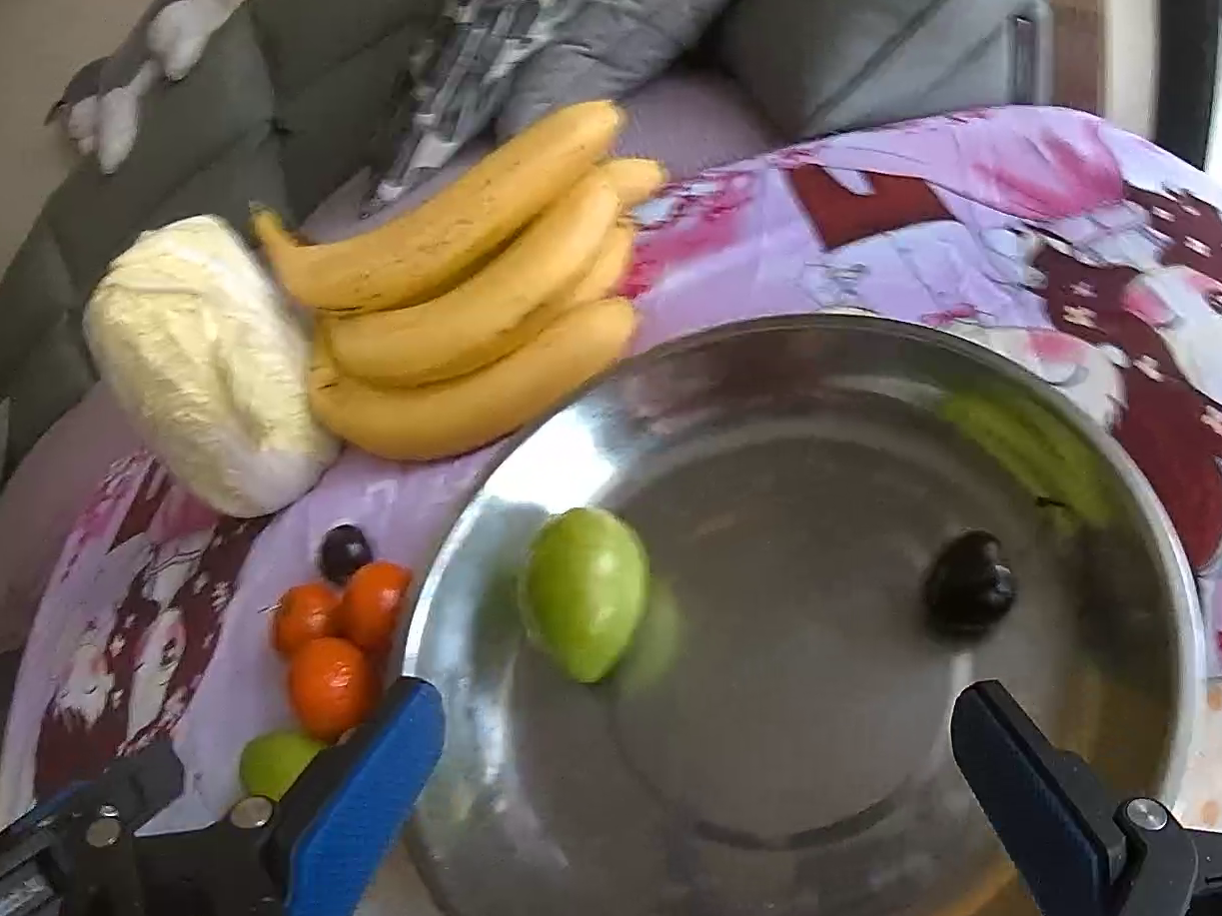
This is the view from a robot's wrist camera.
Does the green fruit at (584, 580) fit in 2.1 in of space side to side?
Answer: yes
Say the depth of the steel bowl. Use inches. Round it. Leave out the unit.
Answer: 6
